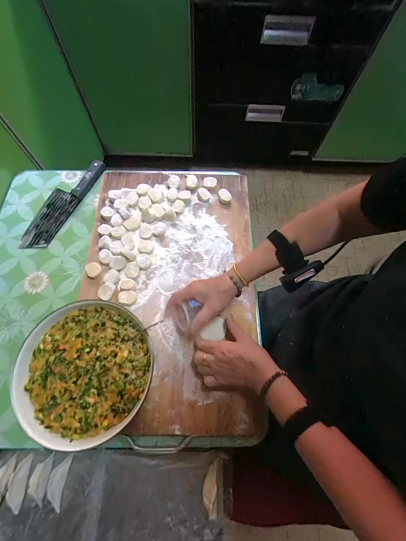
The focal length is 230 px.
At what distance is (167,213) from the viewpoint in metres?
0.528

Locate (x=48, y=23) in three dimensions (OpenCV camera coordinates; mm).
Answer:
(-472, -752, 704)

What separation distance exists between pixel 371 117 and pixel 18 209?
3.843 ft

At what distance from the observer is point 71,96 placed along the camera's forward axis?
91.1 centimetres

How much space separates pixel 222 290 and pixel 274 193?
0.956 m

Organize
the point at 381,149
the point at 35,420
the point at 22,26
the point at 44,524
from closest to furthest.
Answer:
1. the point at 35,420
2. the point at 44,524
3. the point at 22,26
4. the point at 381,149

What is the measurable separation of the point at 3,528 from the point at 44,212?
23.23 inches

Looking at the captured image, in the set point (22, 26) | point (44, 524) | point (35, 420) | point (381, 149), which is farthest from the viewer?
point (381, 149)

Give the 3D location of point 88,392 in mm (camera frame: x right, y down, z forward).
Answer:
(-166, 177, 335)

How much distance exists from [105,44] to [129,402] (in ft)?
3.534

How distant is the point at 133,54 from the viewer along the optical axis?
0.771 meters

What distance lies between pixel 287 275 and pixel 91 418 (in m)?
0.367

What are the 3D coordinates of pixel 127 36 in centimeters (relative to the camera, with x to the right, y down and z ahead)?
(-23.0, -71.8, 70.9)

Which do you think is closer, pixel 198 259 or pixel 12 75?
pixel 198 259

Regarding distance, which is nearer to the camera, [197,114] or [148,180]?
[148,180]

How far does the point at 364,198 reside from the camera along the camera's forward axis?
0.973ft

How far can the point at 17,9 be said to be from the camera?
0.655 metres

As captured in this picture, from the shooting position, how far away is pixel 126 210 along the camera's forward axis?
52.8 centimetres

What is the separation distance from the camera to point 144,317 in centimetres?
45.5

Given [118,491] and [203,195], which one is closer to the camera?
[118,491]

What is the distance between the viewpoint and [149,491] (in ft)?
1.308

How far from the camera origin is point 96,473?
1.315 feet

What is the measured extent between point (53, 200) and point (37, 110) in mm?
672
